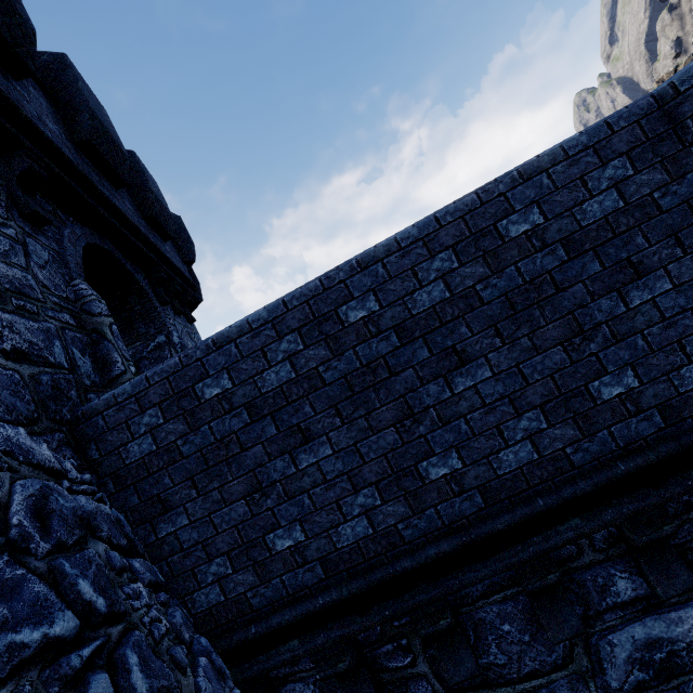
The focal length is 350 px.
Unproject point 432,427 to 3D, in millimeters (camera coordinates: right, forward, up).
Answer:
(730, 2938, -684)

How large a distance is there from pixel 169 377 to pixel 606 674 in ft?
16.0

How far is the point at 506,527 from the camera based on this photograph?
110 inches

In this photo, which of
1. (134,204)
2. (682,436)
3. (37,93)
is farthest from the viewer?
(134,204)

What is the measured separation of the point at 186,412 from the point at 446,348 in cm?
243

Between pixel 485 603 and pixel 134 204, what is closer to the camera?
pixel 485 603

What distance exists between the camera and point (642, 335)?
2742mm

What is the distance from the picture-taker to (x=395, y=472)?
2.97 m

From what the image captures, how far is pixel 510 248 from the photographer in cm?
288

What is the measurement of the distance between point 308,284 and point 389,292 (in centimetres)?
73

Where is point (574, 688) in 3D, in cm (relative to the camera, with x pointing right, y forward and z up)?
(211, 320, -316)

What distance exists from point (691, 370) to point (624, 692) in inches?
118

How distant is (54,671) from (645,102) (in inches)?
203

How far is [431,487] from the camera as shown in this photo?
2.93 metres

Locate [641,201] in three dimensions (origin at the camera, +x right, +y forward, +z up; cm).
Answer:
(235, 276, 115)

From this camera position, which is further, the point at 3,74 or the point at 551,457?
the point at 3,74

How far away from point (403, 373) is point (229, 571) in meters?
2.39

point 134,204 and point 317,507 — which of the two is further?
point 134,204

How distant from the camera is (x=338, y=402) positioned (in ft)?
9.99

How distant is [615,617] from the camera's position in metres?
3.17

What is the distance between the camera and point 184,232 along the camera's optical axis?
38.2ft

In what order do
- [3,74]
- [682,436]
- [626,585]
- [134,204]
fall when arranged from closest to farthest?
[682,436] < [626,585] < [3,74] < [134,204]

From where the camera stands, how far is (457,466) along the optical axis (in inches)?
114
